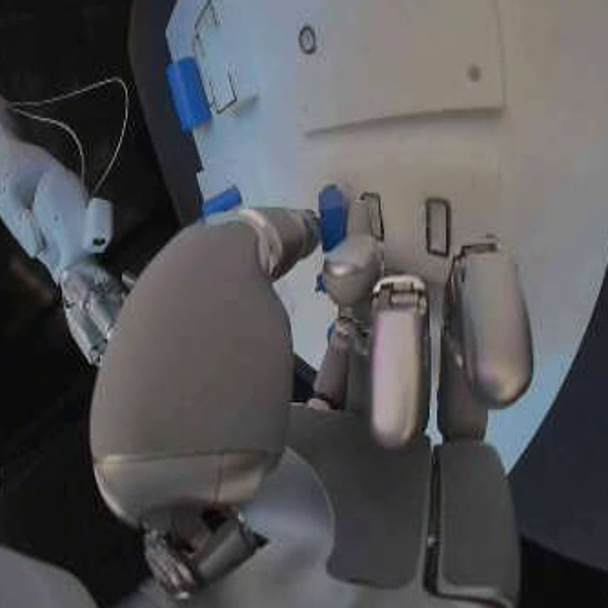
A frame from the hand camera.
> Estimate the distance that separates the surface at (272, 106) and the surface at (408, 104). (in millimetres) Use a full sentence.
As the crow flies, the surface at (272, 106) to the surface at (408, 104) is 100 millimetres.
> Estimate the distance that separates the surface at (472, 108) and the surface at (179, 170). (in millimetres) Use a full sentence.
As the crow flies, the surface at (472, 108) to the surface at (179, 170) is 465 millimetres.
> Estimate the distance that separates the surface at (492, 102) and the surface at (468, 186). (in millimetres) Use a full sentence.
As the crow flies, the surface at (492, 102) to the surface at (468, 186) is 30 millimetres.
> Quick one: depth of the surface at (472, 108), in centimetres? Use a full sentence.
The estimated depth of the surface at (472, 108) from the camera is 7.0 centimetres.
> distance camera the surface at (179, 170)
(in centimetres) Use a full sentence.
The surface at (179, 170) sits 39.9 centimetres from the camera.
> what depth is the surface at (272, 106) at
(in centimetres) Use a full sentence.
Relative to the camera, the surface at (272, 106) sits at a depth of 14.6 centimetres.
